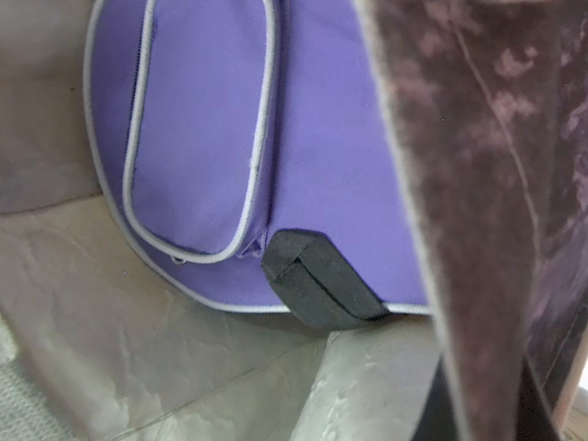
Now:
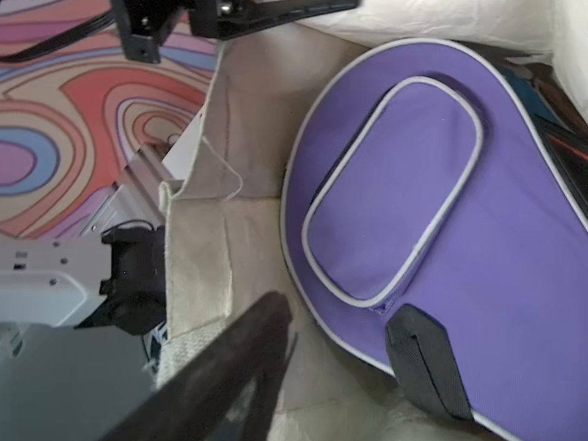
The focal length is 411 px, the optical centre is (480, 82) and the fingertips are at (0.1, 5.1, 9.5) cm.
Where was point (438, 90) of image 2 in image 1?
out of view
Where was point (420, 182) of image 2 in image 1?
[228, 89]
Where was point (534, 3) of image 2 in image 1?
out of view
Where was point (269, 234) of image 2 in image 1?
[95, 236]
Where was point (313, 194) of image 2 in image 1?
[122, 167]
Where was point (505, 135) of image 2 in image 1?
out of view
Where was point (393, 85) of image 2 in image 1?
out of view
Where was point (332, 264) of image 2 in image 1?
[176, 231]
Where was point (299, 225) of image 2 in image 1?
[122, 208]
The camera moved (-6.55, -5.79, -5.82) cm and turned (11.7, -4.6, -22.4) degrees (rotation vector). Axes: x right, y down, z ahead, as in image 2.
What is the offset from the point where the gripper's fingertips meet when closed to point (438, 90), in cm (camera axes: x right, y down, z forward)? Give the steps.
Same point in image 1: out of view, so can't triangulate
Depth ≈ 27.4 cm
Right of the camera = (x − centre x) × depth ÷ focal length = (438 − 480) × 27.4 ÷ 411 = -2.8 cm
Down from the camera = (y − centre y) × depth ÷ focal length = (90 − 82) × 27.4 ÷ 411 = 0.5 cm
Offset = (right, down, depth) − fingertips = (-2.8, 0.5, 27.4) − (0.1, 5.1, 9.5) = (-2.9, -4.6, 17.9) cm
Between the fingers? no
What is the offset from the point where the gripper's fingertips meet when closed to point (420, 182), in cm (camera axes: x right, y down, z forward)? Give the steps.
Same point in image 1: (228, 89)
Lens distortion: small
Without the rotation = (228, 89) rotated by (-11.7, 4.6, 22.4) degrees = (270, 83)
Disparity in x = 270 − 420 = -150 px
Pixels from centre = 270 − 480 = -210 px
Depth = (focal length × move right − pixels from centre × move ahead) ÷ disparity = (411 × (-6.55) − (-210) × (-5.82)) ÷ (-150) = (-2692.05 − 1222.2) ÷ (-150) = -3914.25 ÷ (-150) = 26.1 cm
Right of the camera ≈ -3.8 cm
Down from the camera ≈ 6.0 cm
Offset = (right, down, depth) − fingertips = (-3.8, 6.0, 26.1) − (0.1, 5.1, 9.5) = (-3.9, 0.9, 16.6) cm
Between the fingers? no
